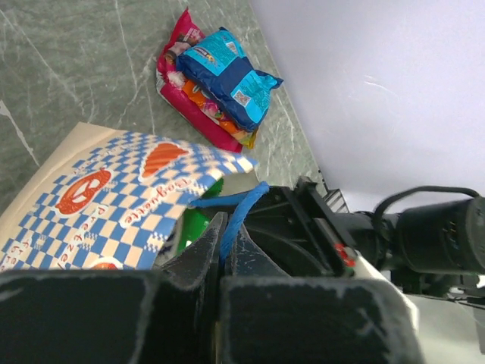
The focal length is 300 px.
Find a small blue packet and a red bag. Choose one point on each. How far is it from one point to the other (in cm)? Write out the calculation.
Small blue packet: pixel (217, 64), depth ≈ 53.0 cm
Red bag: pixel (187, 34), depth ≈ 55.7 cm
Offset in the image plane ≈ 9.1 cm
Depth offset = 55.7 − 53.0 = 2.7 cm
Straight-line distance = √(offset in the image plane² + depth offset²) = √(9.1² + 2.7²) = 9.5 cm
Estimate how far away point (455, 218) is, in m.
0.21
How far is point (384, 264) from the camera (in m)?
0.26
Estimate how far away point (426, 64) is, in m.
0.60
